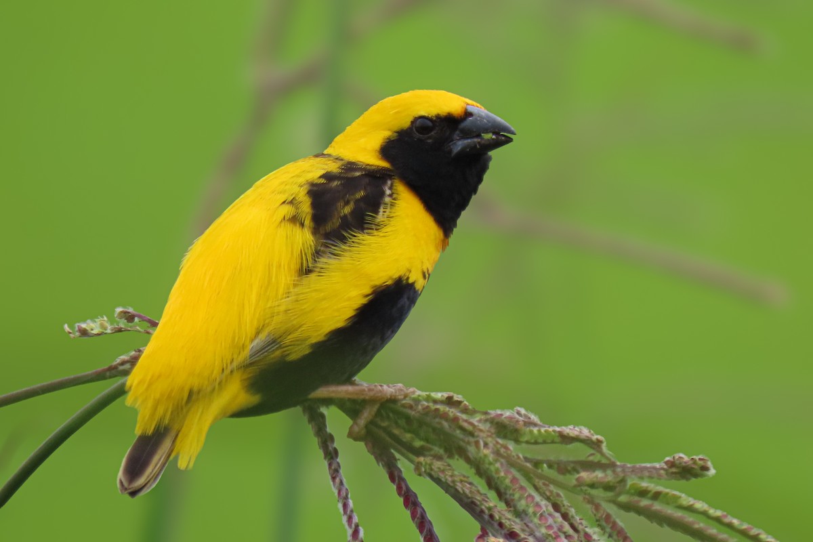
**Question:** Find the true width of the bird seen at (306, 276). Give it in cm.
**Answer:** 5 centimetres.

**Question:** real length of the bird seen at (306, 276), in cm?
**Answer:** 12 centimetres.

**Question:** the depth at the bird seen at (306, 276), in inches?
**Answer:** 12 inches.

